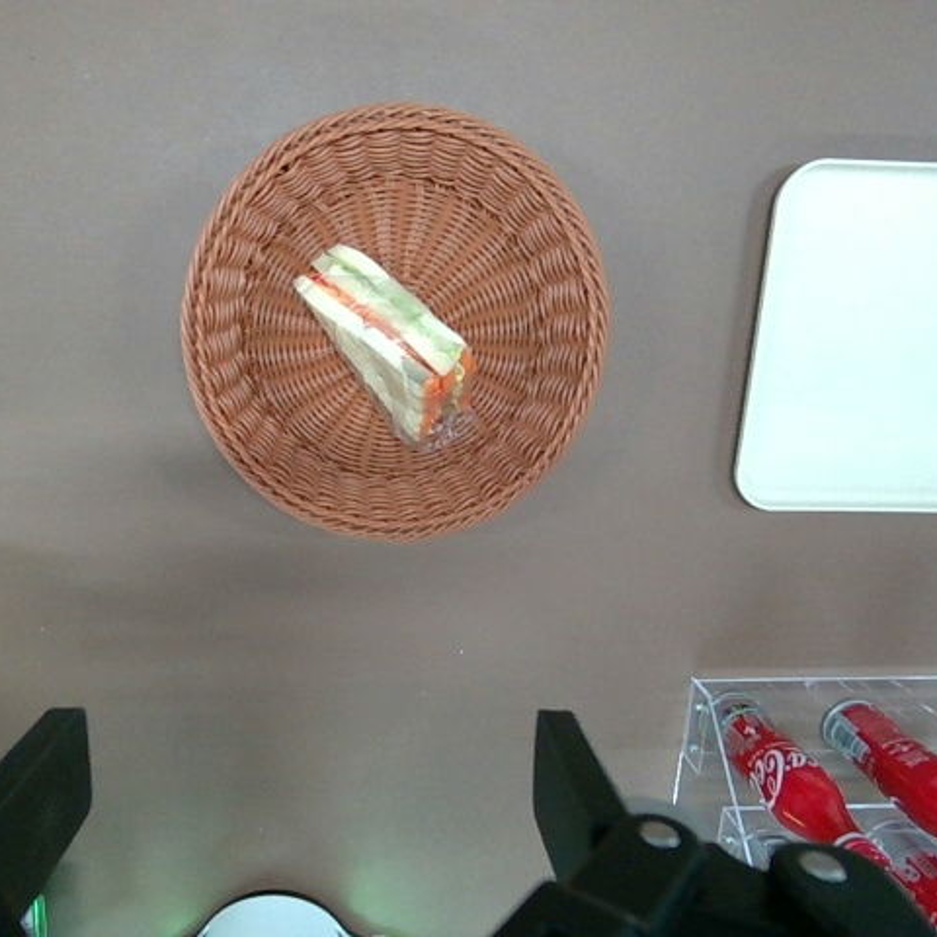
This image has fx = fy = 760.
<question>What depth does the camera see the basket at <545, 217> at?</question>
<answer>51.6 centimeters.</answer>
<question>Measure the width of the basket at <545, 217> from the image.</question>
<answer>Somewhere near 29.2 centimeters.</answer>
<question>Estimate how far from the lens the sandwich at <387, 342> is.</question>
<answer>Somewhere near 46.6 centimeters.</answer>
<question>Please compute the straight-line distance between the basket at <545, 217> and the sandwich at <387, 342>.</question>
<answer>They're about 15.3 centimeters apart.</answer>
